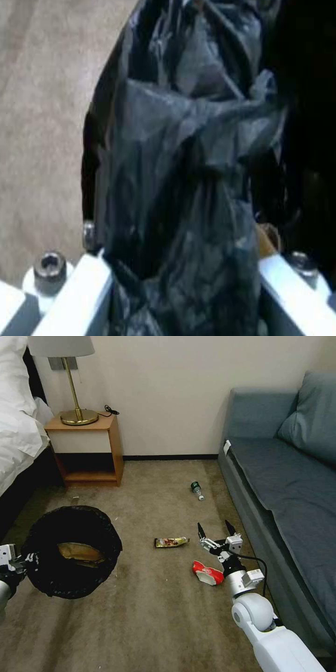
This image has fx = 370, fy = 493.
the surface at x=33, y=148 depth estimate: 0.606 m
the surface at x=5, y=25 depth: 0.741 m
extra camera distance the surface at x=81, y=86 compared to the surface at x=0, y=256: 0.221 m
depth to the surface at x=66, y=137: 0.642 m
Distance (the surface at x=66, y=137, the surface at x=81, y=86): 0.112 m
